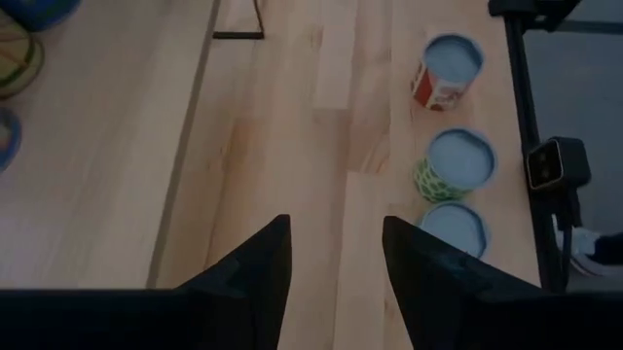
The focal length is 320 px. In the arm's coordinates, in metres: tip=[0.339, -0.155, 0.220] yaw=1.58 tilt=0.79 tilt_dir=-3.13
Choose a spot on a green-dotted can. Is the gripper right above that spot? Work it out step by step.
Green-dotted can: at (455, 170)
Spot straight below the gripper: (326, 292)
Offset right in the picture ≈ 0.121 m
Offset up in the picture ≈ 0.101 m
Picture right, in the arm's axes = (cos(yaw), sin(yaw)) = (cos(1.58), sin(1.58)) = (-0.009, 1.000)
Picture up, in the arm's axes = (-sin(yaw), cos(yaw)) = (-1.000, -0.009)
Move = offset right × picture right + offset up × picture up = 0.121 × (-0.009, 1.000) + 0.101 × (-1.000, -0.009) = (-0.102, 0.120) m
New position = tip + move = (0.339, -0.155) + (-0.102, 0.120) = (0.237, -0.035) m
Distance to move = √((-0.102)² + 0.120²) = 0.157 m
Lined up (within 0.02 m)? 0.157 ≥ 0.02, so no
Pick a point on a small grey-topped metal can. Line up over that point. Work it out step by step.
Small grey-topped metal can: at (451, 222)
Spot straight below the gripper: (326, 292)
Offset right in the picture ≈ 0.120 m
Offset up in the picture ≈ 0.059 m
Picture right, in the arm's axes = (cos(yaw), sin(yaw)) = (cos(1.58), sin(1.58)) = (-0.009, 1.000)
Picture up, in the arm's axes = (-sin(yaw), cos(yaw)) = (-1.000, -0.009)
Move = offset right × picture right + offset up × picture up = 0.120 × (-0.009, 1.000) + 0.059 × (-1.000, -0.009) = (-0.060, 0.119) m
New position = tip + move = (0.339, -0.155) + (-0.060, 0.119) = (0.279, -0.036) m
Distance to move = √((-0.060)² + 0.119²) = 0.133 m
Already lined up (within 0.02 m)? 0.133 ≥ 0.02, so no
